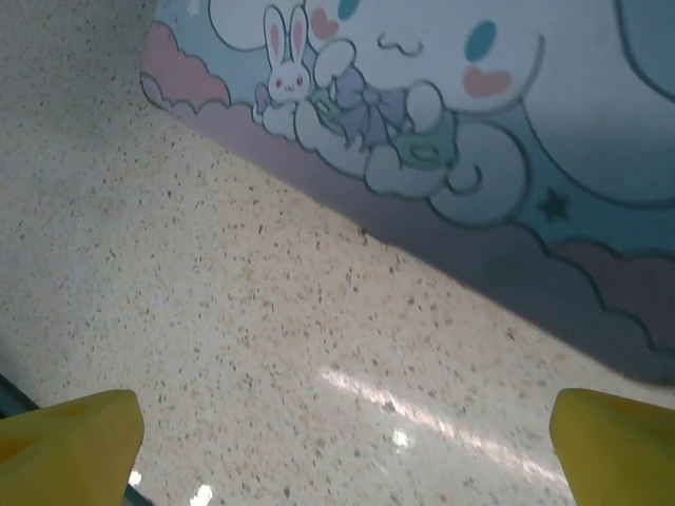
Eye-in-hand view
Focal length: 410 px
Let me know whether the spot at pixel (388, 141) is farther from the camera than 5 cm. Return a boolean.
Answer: true
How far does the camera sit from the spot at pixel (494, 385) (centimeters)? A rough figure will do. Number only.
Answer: 15
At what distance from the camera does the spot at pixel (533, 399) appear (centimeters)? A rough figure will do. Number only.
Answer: 15
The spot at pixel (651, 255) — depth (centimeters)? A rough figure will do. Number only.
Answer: 7
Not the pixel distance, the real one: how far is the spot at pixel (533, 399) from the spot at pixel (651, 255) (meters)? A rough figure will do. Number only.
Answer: 0.09
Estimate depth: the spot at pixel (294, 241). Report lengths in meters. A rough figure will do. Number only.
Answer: 0.20
